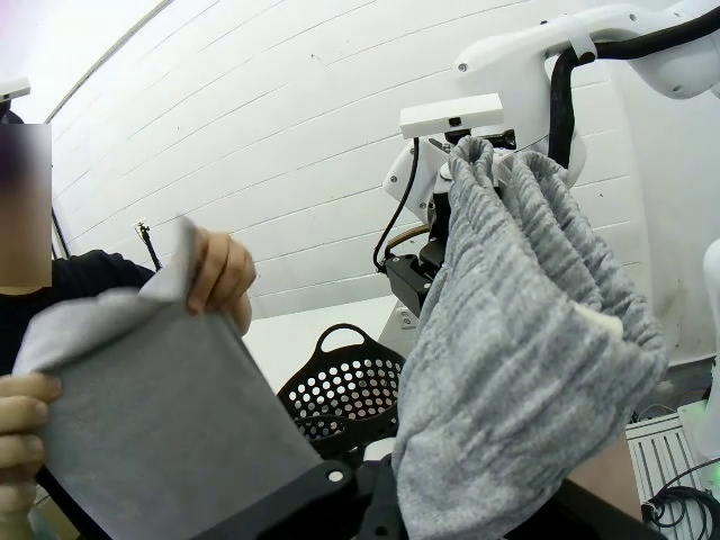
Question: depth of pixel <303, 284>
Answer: approx. 1.61 m

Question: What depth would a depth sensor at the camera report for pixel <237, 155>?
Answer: approx. 1.47 m

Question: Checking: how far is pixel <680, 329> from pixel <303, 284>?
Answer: approx. 1.58 m

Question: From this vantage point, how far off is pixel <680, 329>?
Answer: approx. 1.29 m

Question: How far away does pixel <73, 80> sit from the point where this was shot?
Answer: approx. 1.56 m

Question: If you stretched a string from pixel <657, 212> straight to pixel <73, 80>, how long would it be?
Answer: approx. 2.68 m

